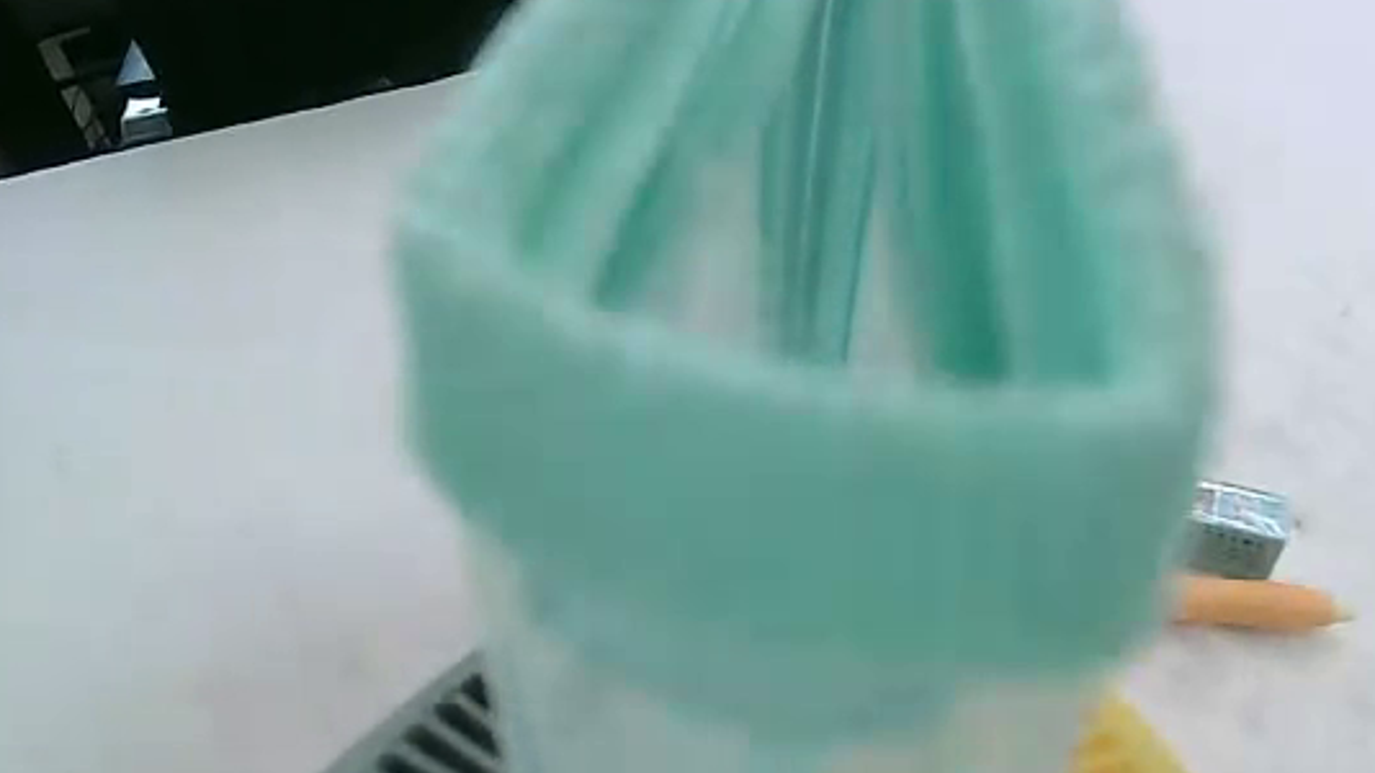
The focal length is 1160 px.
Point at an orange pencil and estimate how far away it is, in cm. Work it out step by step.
Position in the image: (1214, 604)
Endpoints: (1179, 597), (1351, 613)
Size in pixels = √((1351 − 1179)² + (613 − 597)²) = 173 px
Real size ≈ 4.2 cm
Depth = focal length × real size ÷ size in pixels = 1160 × 4.2 ÷ 173 = 28.2 cm
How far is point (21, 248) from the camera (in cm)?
41.2
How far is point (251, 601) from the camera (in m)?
0.30
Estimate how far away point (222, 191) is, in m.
0.43
